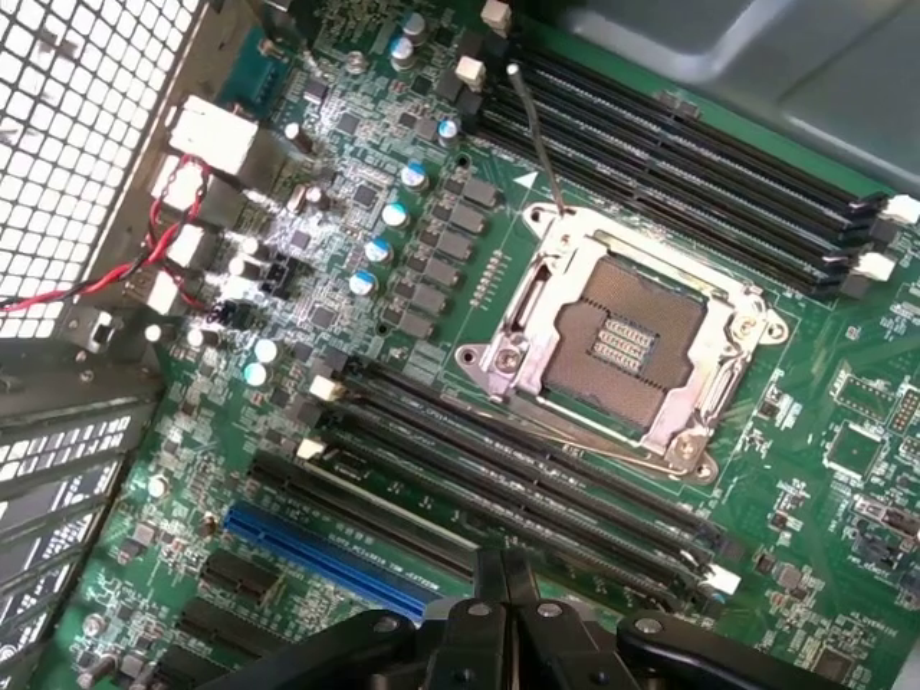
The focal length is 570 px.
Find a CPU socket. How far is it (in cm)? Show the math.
Position in the image: (624, 327)
Edges: (513, 296), (729, 401)
Size in pixels = √((729 - 513)² + (401 - 296)²) = 240 px
Real size ≈ 8.4 cm
Depth = focal length · real size / size in pixels = 570 · 8.4 / 240 = 19.9 cm
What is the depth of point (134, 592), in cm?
21.2
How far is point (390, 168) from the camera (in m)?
0.20
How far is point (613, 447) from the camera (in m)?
0.20
